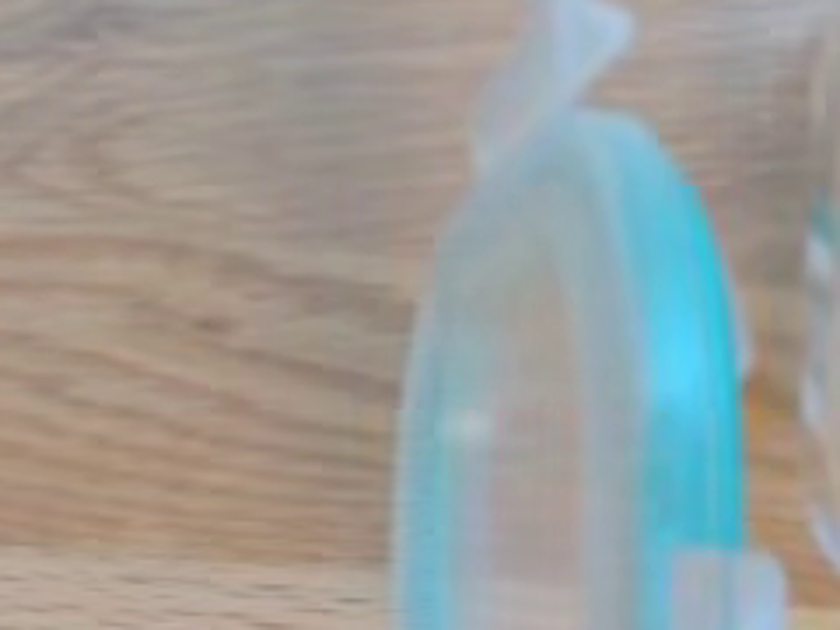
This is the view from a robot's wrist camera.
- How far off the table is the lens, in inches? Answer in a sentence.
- The lens's height over the table is 13.0 inches.
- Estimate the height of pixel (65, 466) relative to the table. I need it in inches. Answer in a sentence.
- Pixel (65, 466) is 0.0 inches above the table.
